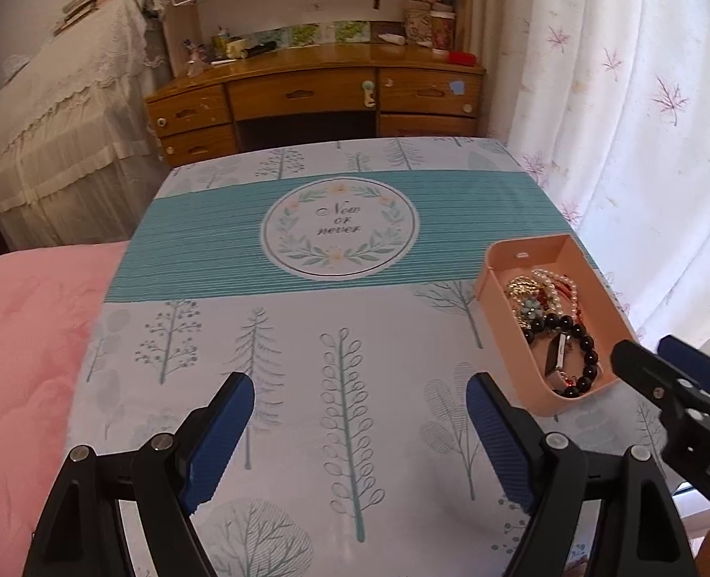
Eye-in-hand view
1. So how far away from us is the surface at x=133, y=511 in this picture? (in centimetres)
18.2
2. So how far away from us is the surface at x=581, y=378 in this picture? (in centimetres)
22.4
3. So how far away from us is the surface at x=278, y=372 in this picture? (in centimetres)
28.2
